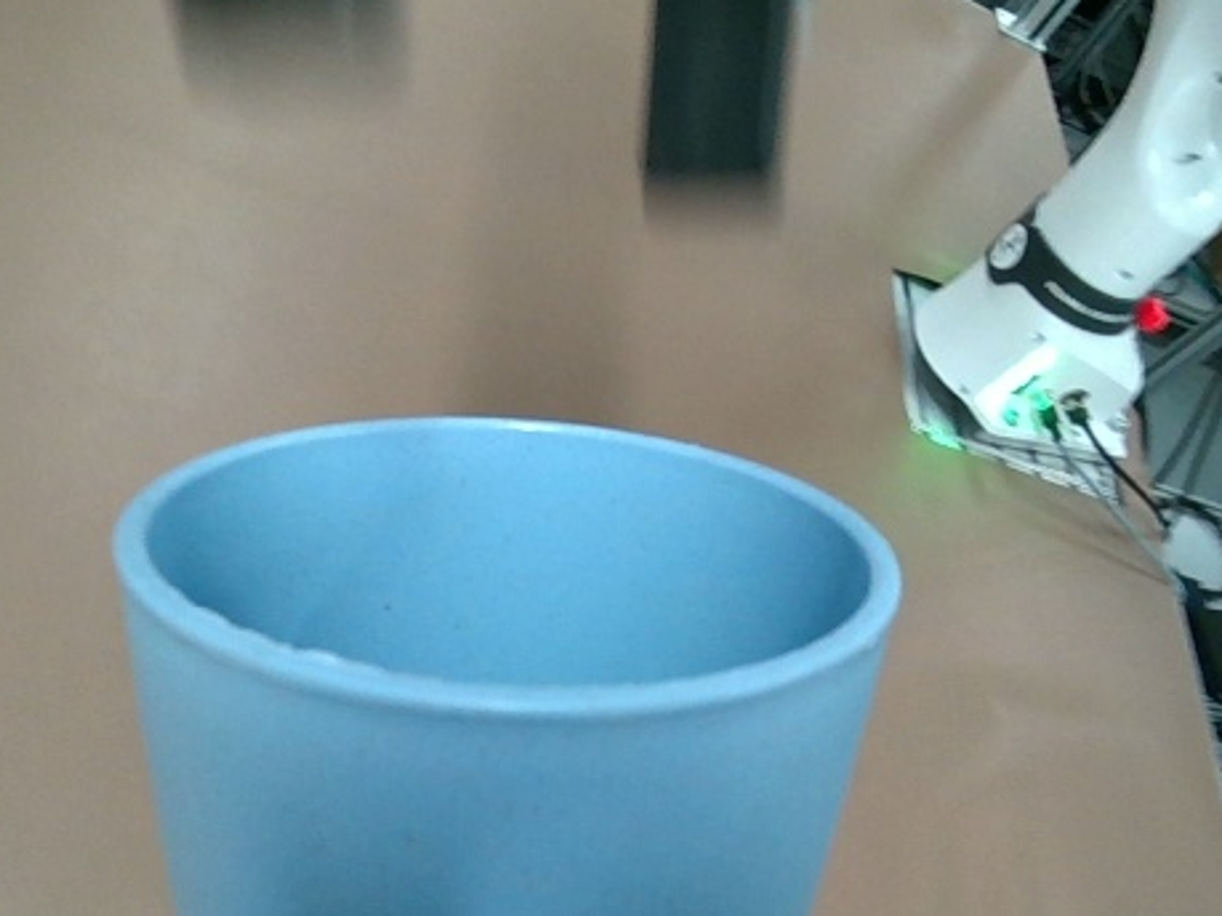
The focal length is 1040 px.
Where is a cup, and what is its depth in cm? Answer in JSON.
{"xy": [509, 696], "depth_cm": 7.3}
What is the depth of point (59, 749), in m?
0.507
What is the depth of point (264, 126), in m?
0.764
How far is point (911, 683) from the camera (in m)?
0.728
